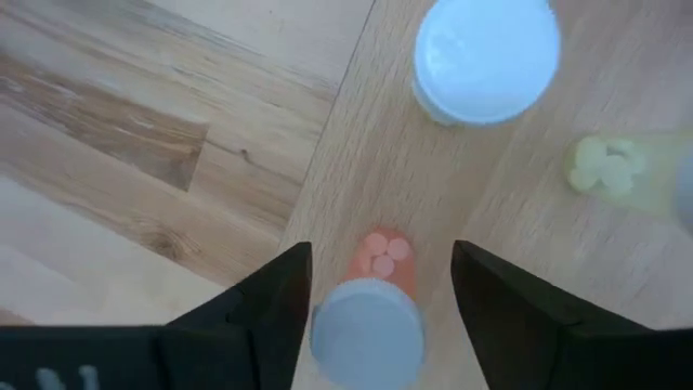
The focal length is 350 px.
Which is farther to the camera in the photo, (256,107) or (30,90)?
(30,90)

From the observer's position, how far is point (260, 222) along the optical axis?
0.199m

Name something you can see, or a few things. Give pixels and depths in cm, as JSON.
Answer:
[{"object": "shelf", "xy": [520, 238], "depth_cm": 12.9}]

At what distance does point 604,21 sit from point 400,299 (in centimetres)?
12.1

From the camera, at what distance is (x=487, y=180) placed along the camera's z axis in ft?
0.422

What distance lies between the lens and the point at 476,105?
0.214ft

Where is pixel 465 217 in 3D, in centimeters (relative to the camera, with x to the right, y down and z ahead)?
(4.3, 0.7, 13.2)

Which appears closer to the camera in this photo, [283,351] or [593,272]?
[283,351]

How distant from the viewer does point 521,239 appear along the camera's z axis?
0.424ft

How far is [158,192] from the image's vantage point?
20.7cm

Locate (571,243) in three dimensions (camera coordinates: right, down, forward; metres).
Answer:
(0.080, 0.017, 0.126)

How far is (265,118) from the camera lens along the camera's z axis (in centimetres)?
19.0

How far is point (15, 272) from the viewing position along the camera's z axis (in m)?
0.235

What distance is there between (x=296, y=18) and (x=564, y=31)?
12.3cm

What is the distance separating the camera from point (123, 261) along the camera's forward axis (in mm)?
218

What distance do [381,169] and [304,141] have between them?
0.067 m

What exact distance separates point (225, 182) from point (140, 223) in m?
0.064

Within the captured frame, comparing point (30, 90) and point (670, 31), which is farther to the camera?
point (30, 90)
